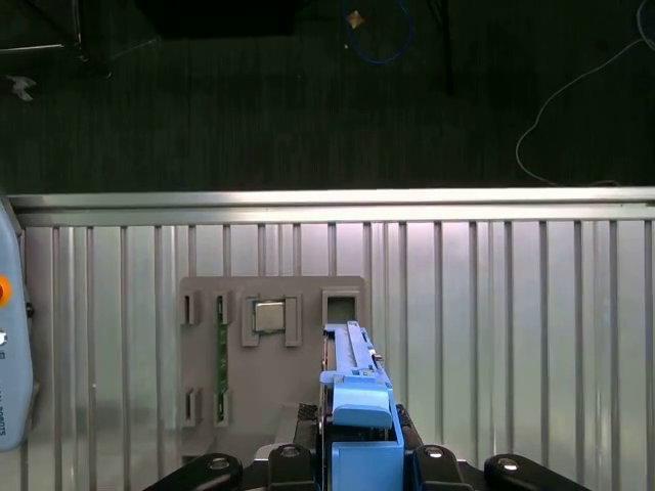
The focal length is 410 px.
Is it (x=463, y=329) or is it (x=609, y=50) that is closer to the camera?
(x=463, y=329)

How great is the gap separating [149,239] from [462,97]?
1.139 metres

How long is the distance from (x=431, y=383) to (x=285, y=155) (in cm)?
97.9

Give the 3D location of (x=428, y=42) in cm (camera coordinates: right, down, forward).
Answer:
(32.1, -66.2, 128.0)

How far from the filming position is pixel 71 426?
1.504ft

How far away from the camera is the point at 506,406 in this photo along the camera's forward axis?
1.490 feet

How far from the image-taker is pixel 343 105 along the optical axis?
1283 mm

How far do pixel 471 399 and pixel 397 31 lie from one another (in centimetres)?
119.8

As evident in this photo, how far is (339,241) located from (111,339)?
28.2cm

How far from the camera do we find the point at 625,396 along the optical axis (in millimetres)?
454

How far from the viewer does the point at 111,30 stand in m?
1.290

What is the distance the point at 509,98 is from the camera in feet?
4.199

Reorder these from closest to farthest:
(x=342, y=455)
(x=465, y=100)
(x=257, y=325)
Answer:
1. (x=342, y=455)
2. (x=257, y=325)
3. (x=465, y=100)

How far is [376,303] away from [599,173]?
1.198 m

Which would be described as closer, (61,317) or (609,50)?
(61,317)

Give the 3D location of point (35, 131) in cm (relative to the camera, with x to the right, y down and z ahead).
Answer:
(-94.7, -38.5, 129.8)

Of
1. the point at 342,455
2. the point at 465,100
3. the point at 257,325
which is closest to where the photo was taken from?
the point at 342,455

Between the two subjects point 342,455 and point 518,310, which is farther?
point 518,310

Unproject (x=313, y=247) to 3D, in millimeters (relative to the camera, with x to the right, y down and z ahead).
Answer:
(-15, -4, 456)

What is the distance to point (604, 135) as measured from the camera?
1279 millimetres

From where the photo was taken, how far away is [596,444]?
0.454m

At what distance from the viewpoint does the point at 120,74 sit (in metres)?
1.292

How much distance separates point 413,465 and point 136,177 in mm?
1376
